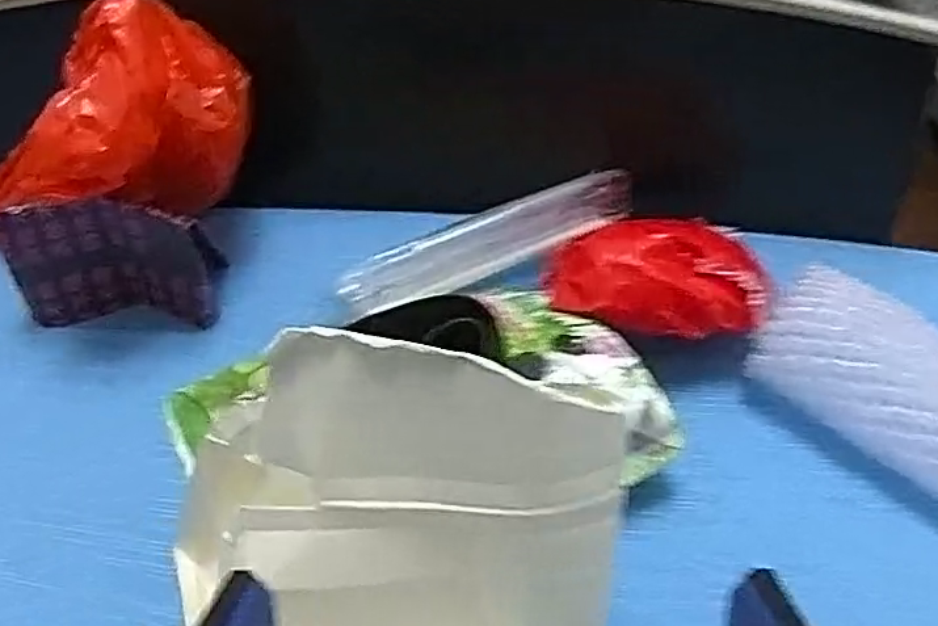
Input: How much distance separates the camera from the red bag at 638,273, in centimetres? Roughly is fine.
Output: The red bag at 638,273 sits about 23 centimetres away.
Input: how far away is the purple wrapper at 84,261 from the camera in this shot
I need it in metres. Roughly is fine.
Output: The camera is 0.24 metres from the purple wrapper at 84,261.
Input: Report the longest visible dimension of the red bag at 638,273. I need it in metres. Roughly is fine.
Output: Somewhere around 0.07 metres.
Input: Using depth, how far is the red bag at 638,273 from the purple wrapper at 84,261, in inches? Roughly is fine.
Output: The distance is about 7 inches.
